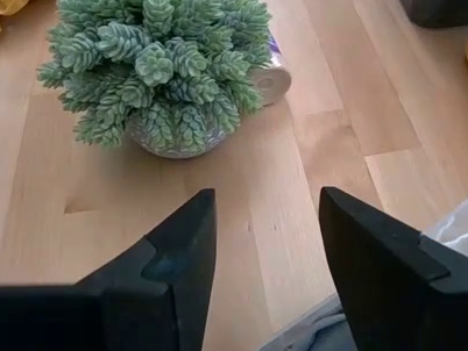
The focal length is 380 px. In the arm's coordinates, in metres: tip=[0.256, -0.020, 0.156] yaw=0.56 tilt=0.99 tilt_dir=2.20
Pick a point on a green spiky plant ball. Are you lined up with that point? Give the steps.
Green spiky plant ball: at (157, 38)
Where the gripper would land, going straight down: (272, 318)
Error right in the image ≈ -0.057 m
Error up in the image ≈ 0.129 m
Image right, in the arm's axes = (cos(yaw), sin(yaw)) = (cos(0.56), sin(0.56)) = (0.847, 0.531)
Image up, in the arm's axes = (-sin(yaw), cos(yaw)) = (-0.531, 0.847)
Move = error right × image right + error up × image up = -0.057 × (0.847, 0.531) + 0.129 × (-0.531, 0.847) = (-0.117, 0.079) m
Target = tip + move = (0.256, -0.020) + (-0.117, 0.079) = (0.139, 0.059) m
Distance to move = √((-0.117)² + 0.079²) = 0.141 m
Lined up (within 0.02 m)? 0.141 ≥ 0.02, so no
